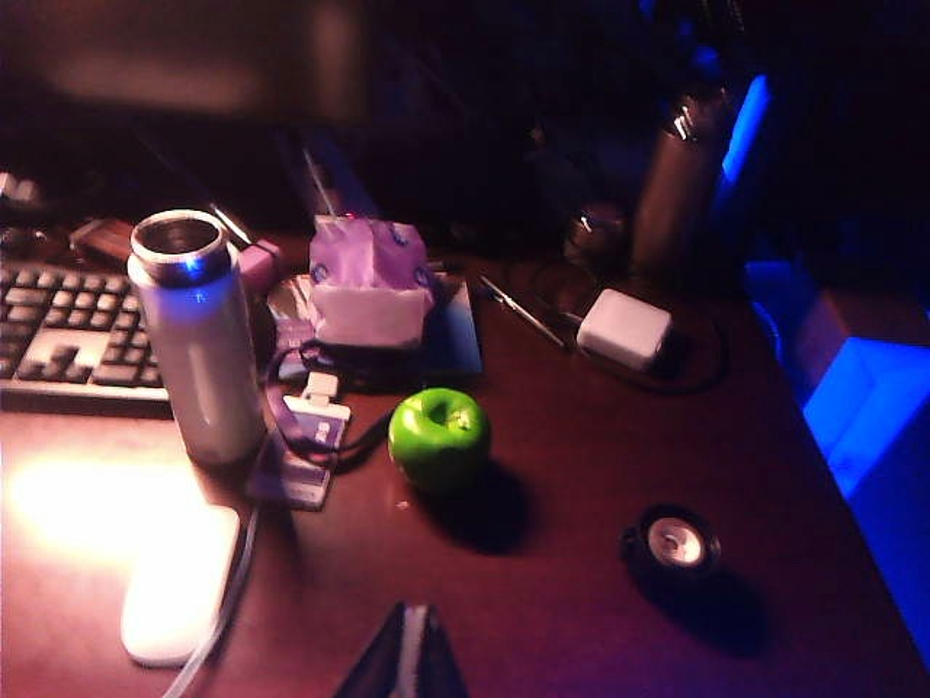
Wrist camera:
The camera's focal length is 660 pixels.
Give me the fingertip distance to the green apple at (x=438, y=429). Roughly is fine.
approx. 40 cm
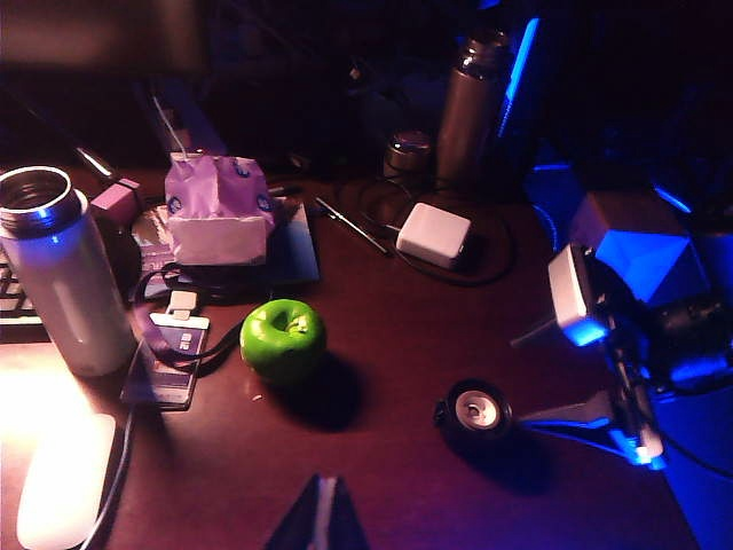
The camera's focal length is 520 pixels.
Give me the fingertip distance to the white mouse at (x=64, y=480). Roughly is fine.
approx. 42 cm
